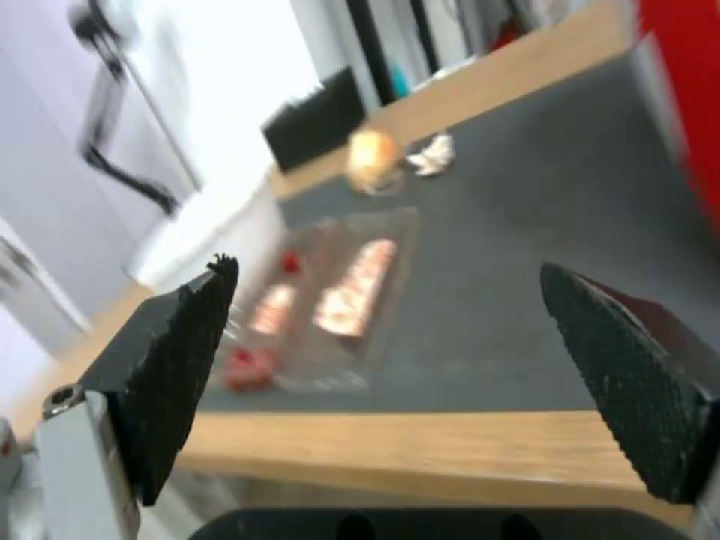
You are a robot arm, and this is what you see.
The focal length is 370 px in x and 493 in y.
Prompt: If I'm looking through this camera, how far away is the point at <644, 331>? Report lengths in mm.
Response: Estimated at 81 mm.

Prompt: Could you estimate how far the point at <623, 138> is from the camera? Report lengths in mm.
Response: Approximately 337 mm.

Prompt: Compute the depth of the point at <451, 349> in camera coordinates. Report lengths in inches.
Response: Around 10.9 in.

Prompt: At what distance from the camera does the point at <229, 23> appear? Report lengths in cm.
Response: The camera is 88.0 cm from the point at <229, 23>.

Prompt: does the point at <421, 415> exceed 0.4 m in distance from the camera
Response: No.

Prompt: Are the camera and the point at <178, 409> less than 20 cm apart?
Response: Yes.

